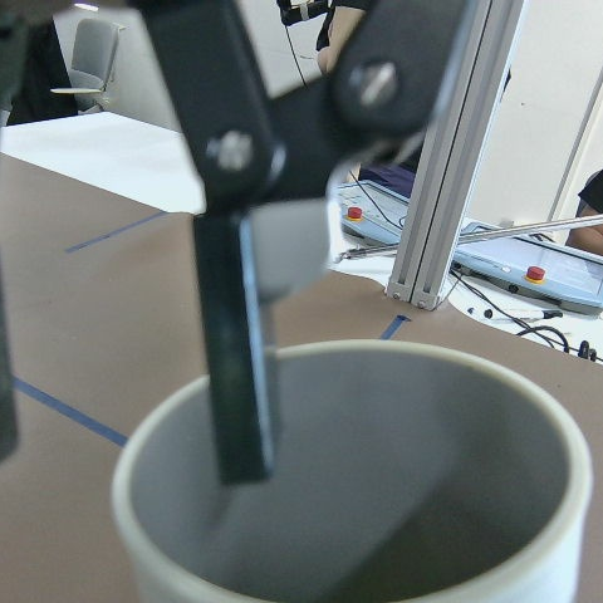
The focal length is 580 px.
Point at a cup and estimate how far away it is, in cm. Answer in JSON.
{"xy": [430, 483], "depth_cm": 14.2}
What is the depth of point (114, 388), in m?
0.51
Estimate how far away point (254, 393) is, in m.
0.09
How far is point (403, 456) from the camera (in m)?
0.14
